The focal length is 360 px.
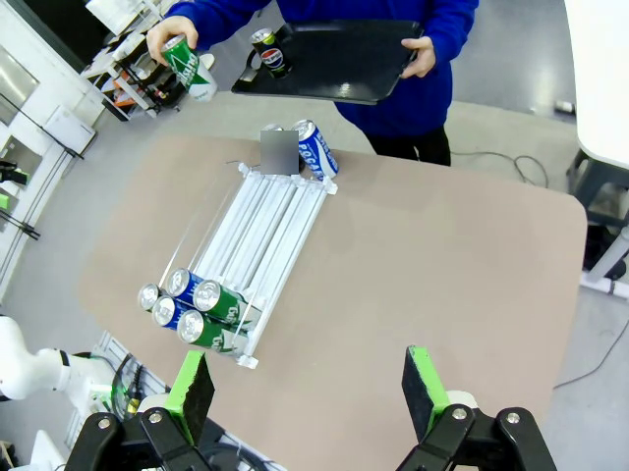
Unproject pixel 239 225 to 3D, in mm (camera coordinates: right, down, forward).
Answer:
(-160, -40, 747)

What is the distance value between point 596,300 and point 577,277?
1.005 m

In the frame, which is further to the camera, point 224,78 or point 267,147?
point 224,78

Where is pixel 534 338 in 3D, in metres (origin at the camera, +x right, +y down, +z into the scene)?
(0.325, 0.140, 0.452)

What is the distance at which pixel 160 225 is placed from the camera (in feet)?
2.849

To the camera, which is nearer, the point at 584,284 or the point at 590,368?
the point at 590,368

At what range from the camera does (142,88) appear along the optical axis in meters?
2.488

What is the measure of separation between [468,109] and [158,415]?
2004 mm

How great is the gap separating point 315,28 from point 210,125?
1.917 metres

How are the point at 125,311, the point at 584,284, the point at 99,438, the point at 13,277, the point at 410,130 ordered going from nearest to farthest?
the point at 99,438, the point at 125,311, the point at 410,130, the point at 584,284, the point at 13,277

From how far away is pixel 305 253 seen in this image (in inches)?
26.09

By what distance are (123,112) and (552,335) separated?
3.681 m

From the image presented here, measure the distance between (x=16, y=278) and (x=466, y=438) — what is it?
4.308 meters

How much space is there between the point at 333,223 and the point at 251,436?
1.359 ft

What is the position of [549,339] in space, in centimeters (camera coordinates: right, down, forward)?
(34.9, 14.1, 44.1)

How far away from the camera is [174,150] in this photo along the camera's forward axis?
3.259 ft

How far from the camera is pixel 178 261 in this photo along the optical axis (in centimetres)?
78.6

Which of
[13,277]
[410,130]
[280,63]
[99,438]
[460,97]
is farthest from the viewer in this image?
[13,277]

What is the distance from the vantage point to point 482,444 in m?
0.082

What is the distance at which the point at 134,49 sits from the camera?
7.428ft

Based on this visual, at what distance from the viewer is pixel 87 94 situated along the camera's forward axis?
3281mm

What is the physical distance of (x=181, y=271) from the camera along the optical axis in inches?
22.72

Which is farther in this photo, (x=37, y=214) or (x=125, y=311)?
(x=37, y=214)
